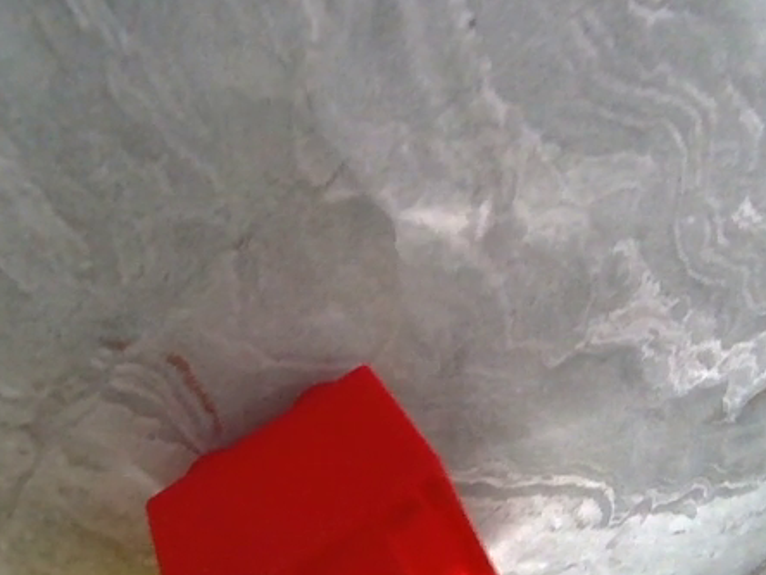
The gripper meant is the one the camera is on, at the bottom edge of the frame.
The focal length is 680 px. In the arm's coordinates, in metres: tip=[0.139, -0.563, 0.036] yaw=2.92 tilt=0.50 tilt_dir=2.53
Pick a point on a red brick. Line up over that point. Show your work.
Red brick: at (335, 570)
Going straight down, the gripper lands at: (352, 566)
Gap right in the picture ≈ -0.007 m
Gap up in the picture ≈ 0.016 m
Picture right, in the arm's axes = (cos(yaw), sin(yaw)) = (cos(2.92), sin(2.92)) = (-0.976, 0.220)
Picture up, in the arm's axes = (-sin(yaw), cos(yaw)) = (-0.220, -0.976)
Move = gap right × picture right + gap up × picture up = -0.007 × (-0.976, 0.220) + 0.016 × (-0.220, -0.976) = (0.003, -0.017) m
Target = tip + move = (0.139, -0.563) + (0.003, -0.017) = (0.142, -0.580) m
Length of the move = √(0.003² + (-0.017)²) = 0.017 m
Lined up to begin with (within 0.02 m)? 0.017 < 0.02, so yes
